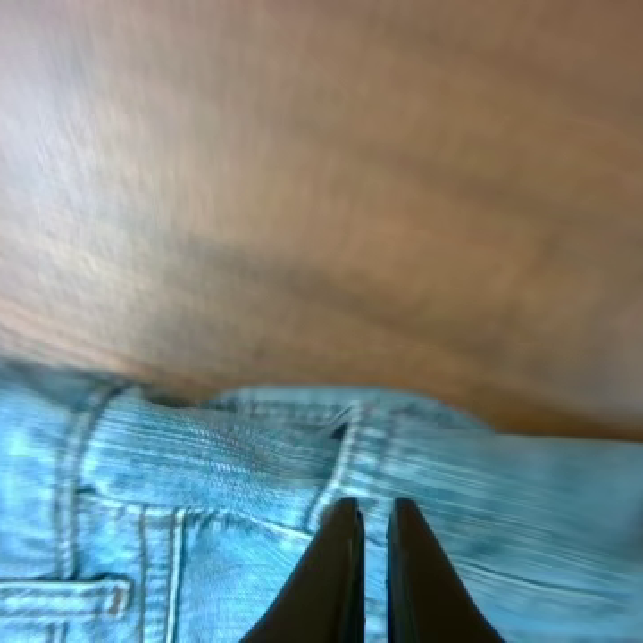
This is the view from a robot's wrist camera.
Fingertips to the denim, what's the distance? Report lengths in meters. Just the number.
0.135
